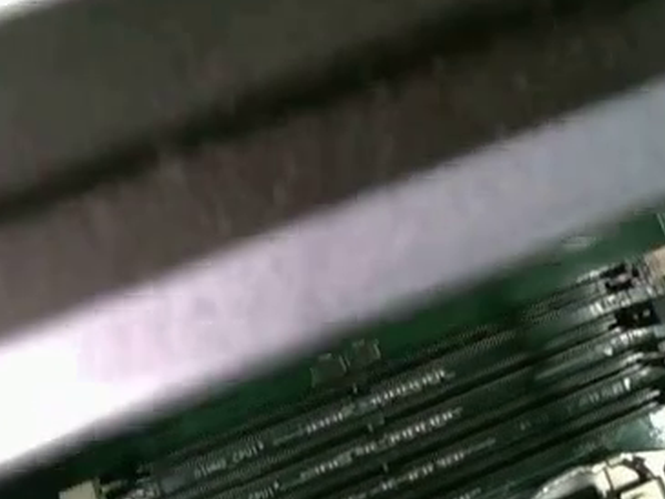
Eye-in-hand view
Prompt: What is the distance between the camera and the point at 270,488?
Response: 0.173 m.

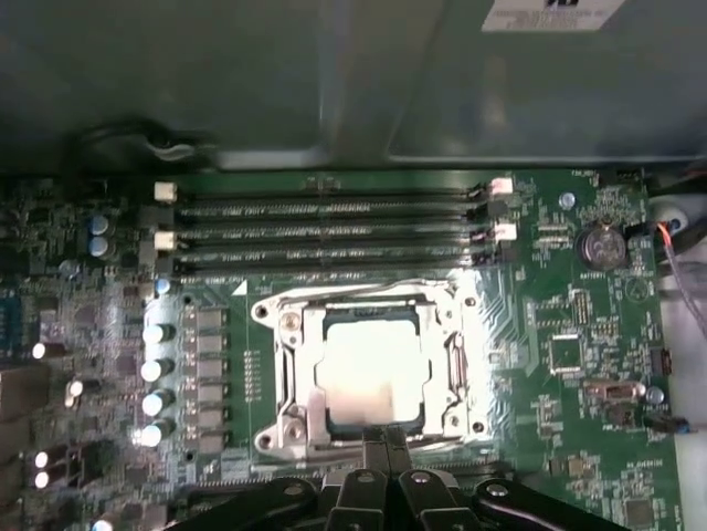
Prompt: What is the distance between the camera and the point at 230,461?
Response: 0.185 m.

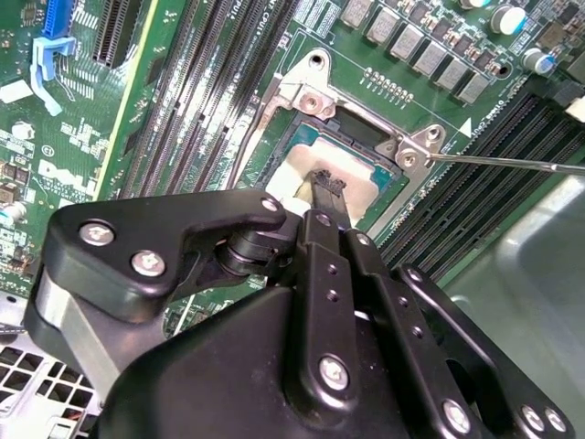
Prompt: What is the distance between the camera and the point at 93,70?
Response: 0.135 m.

